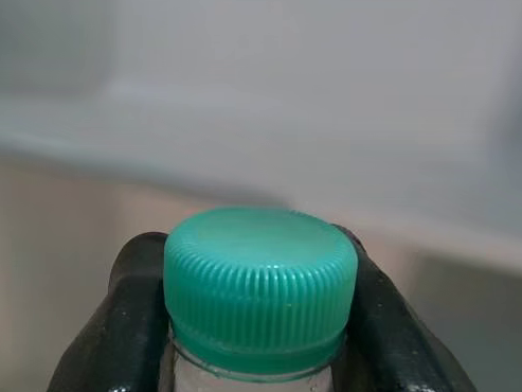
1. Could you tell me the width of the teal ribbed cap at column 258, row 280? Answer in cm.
2.8cm
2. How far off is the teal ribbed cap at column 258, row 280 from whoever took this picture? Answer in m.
0.058m
